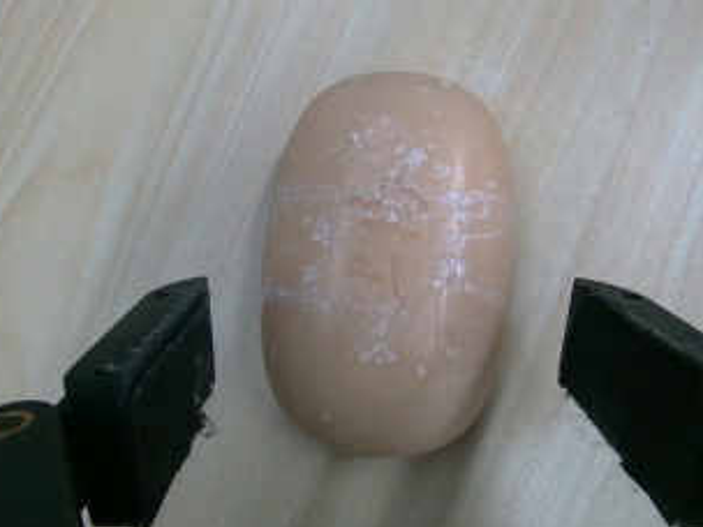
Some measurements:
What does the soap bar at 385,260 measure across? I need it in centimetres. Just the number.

6

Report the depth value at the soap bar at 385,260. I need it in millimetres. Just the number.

110

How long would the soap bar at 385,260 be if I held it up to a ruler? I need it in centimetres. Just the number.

9

